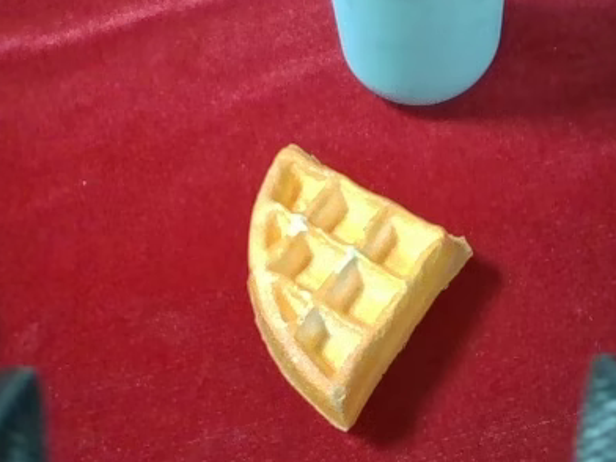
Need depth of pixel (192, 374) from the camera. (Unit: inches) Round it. 15
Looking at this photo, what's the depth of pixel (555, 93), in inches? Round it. 16
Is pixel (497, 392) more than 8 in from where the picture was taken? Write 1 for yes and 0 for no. 1
